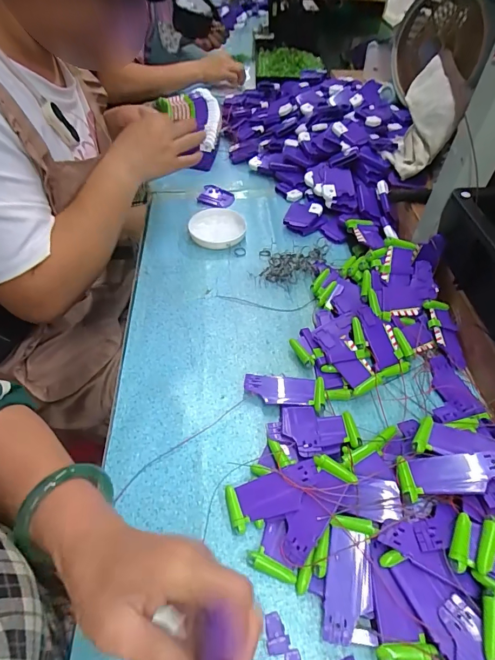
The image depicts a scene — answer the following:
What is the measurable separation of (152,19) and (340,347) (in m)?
1.111

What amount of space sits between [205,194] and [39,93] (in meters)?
0.295

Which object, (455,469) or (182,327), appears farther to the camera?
(182,327)

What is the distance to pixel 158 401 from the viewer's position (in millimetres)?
439

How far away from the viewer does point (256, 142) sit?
81.0 centimetres

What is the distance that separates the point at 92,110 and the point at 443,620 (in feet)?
2.620

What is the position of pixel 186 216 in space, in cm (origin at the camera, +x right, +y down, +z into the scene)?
(-10.7, -19.8, 68.2)

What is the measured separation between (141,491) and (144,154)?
1.496 ft

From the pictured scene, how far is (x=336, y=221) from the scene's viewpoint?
64.7cm

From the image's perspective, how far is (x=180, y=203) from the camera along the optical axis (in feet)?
2.328

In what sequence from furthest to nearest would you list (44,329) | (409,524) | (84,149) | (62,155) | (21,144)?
(44,329) > (84,149) > (62,155) > (21,144) > (409,524)

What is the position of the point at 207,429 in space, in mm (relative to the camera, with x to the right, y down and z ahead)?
(-43, 107, 420)

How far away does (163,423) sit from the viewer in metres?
0.423

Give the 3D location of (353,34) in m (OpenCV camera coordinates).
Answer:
(0.440, -1.233, 1.629)

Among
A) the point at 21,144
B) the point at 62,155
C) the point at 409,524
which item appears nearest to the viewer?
the point at 409,524

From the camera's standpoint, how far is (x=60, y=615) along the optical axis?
1.187ft

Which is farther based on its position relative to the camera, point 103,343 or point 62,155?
point 103,343

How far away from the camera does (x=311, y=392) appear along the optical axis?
17.05 inches

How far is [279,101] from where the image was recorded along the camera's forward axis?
0.861 metres

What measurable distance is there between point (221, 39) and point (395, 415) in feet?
4.250

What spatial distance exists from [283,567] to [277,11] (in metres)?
1.263

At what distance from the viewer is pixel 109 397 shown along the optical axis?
67.6 centimetres

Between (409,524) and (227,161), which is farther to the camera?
(227,161)
